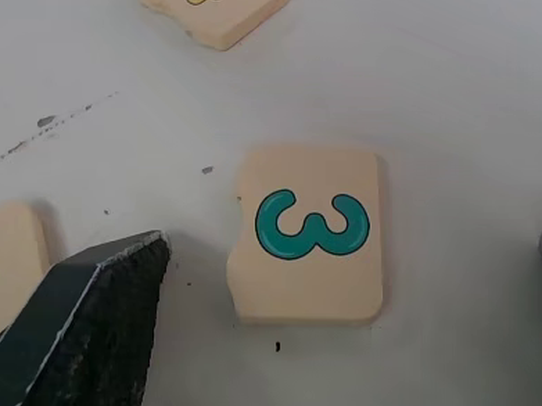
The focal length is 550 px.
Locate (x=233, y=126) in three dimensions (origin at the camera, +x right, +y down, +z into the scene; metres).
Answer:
(-0.008, -0.016, 0.117)

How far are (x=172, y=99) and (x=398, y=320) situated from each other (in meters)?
0.068

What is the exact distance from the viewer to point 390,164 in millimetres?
110

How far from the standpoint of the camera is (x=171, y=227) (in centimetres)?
10.6

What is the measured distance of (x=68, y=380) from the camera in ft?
0.206

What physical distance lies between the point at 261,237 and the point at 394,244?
0.025m

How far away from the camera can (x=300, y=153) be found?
0.110 metres

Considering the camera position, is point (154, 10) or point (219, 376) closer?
point (219, 376)

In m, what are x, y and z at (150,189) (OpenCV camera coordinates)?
(-0.024, -0.003, 0.111)

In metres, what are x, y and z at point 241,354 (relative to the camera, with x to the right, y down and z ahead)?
(-0.005, 0.026, 0.093)

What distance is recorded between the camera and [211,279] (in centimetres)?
10.1

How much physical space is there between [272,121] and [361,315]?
47 millimetres

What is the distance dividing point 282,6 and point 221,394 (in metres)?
0.092

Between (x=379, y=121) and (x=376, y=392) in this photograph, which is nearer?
(x=376, y=392)

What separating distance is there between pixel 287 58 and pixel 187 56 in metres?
0.023

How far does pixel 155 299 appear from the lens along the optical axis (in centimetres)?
9.7

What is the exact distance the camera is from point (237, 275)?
98 mm

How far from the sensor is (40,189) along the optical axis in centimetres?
11.3

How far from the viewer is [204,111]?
12.0cm

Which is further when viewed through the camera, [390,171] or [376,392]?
[390,171]

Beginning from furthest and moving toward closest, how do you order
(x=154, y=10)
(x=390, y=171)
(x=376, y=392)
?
(x=154, y=10) → (x=390, y=171) → (x=376, y=392)

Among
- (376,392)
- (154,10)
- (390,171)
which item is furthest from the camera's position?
(154,10)

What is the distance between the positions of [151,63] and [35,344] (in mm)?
82
